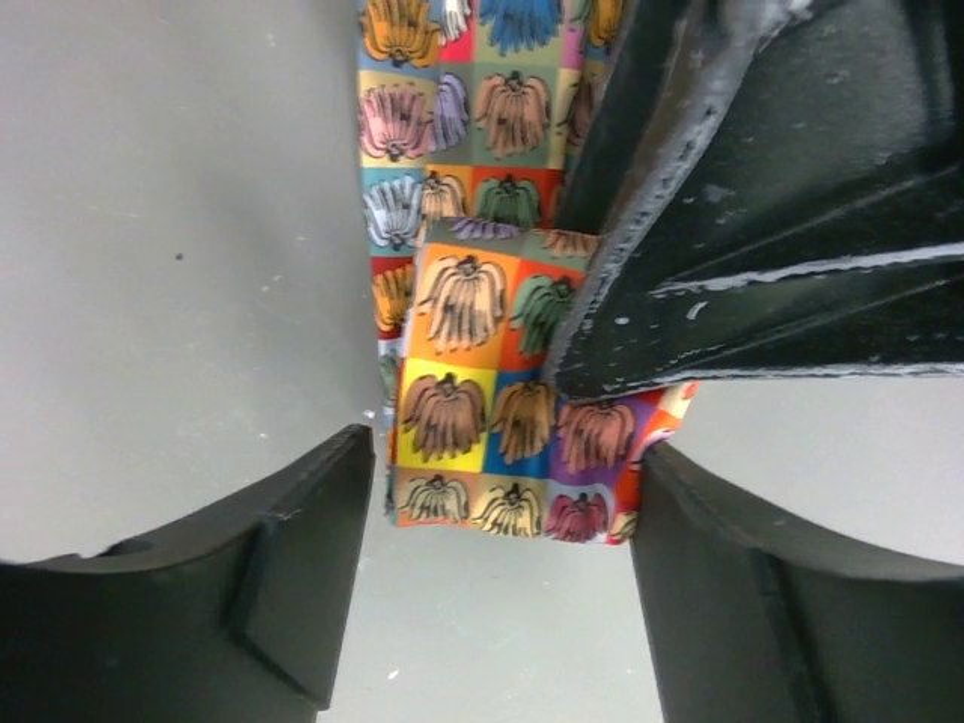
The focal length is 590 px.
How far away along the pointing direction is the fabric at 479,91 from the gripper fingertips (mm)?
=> 58
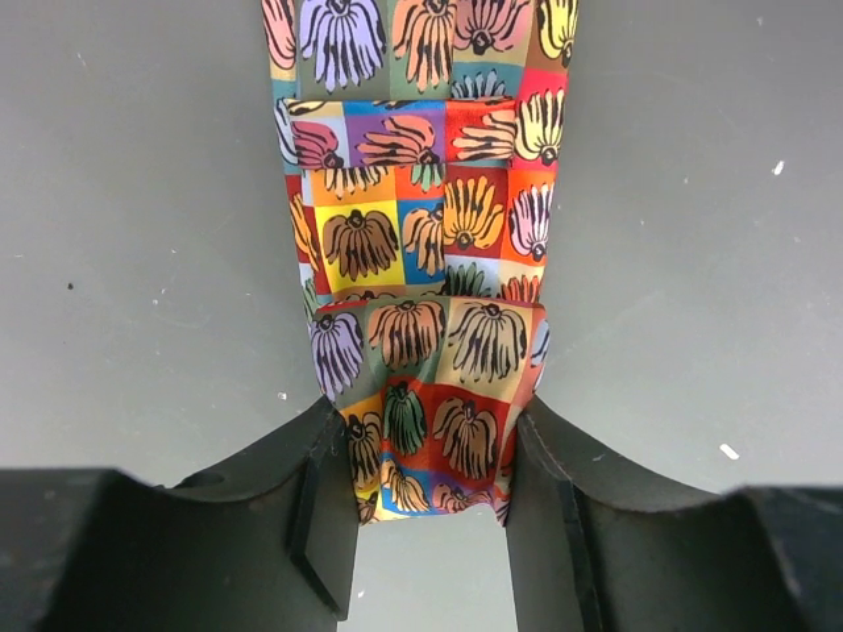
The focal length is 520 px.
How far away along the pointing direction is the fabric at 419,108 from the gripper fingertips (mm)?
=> 18
